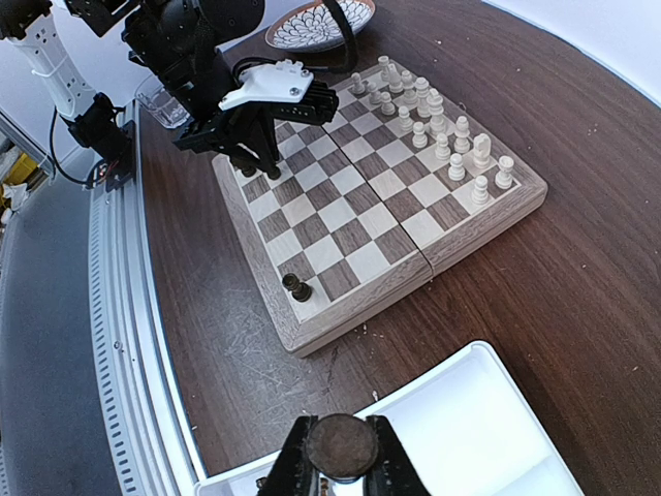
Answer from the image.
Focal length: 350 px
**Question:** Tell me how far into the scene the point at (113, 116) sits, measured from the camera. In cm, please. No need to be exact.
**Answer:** 52 cm

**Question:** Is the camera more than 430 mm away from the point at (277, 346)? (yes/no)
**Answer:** no

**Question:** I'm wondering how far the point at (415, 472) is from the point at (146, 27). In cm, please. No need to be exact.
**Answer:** 30 cm

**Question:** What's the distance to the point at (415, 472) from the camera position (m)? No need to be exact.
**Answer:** 0.06 m

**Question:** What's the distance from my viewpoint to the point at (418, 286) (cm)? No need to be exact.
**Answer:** 30 cm

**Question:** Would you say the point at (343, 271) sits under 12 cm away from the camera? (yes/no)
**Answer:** no

